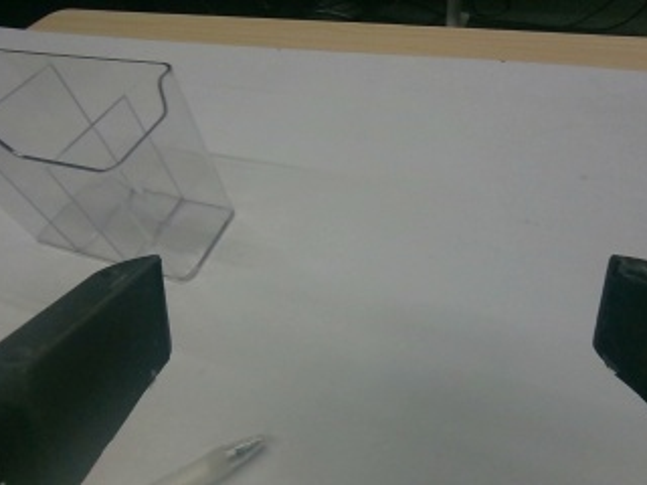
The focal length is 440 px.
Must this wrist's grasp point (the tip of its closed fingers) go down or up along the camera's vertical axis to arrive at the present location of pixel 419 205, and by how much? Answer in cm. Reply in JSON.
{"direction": "up", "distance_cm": 2.9}

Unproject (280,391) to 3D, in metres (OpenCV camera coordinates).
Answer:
(-0.020, 0.069, 0.204)

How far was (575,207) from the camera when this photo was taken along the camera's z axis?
242 millimetres

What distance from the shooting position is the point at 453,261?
0.765 feet

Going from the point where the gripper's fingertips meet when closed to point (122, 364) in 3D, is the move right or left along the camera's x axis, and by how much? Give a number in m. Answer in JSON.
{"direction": "left", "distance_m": 0.045}

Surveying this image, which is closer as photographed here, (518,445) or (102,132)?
(518,445)

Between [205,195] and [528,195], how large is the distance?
0.614 ft

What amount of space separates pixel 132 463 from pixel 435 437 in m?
0.132

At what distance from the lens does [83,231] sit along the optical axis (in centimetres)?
24.6

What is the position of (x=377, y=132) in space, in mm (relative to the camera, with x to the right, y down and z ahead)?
(38, -78, 310)

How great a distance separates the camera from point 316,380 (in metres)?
0.205

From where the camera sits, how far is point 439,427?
183mm

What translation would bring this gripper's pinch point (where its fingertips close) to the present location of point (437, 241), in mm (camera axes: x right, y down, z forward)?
(51, -7, 131)

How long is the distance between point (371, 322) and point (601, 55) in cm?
31.7

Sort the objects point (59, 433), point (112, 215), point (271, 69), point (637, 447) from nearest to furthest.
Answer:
1. point (59, 433)
2. point (637, 447)
3. point (112, 215)
4. point (271, 69)

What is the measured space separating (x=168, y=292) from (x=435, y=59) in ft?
0.898

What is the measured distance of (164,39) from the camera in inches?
19.53

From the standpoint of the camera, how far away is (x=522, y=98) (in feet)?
1.012

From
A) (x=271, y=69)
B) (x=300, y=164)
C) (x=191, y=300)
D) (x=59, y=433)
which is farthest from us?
(x=271, y=69)

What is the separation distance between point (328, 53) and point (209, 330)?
272mm

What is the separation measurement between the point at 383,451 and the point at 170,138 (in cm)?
17.2

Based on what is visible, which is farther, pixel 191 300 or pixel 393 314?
pixel 191 300

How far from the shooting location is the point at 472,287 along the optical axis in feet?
0.727

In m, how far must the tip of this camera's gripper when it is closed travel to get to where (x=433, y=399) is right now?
0.106

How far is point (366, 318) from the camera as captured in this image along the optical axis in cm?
22.1

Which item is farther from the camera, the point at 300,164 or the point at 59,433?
the point at 300,164

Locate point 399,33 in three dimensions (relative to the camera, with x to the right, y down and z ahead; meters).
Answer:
(0.075, -0.207, 0.430)
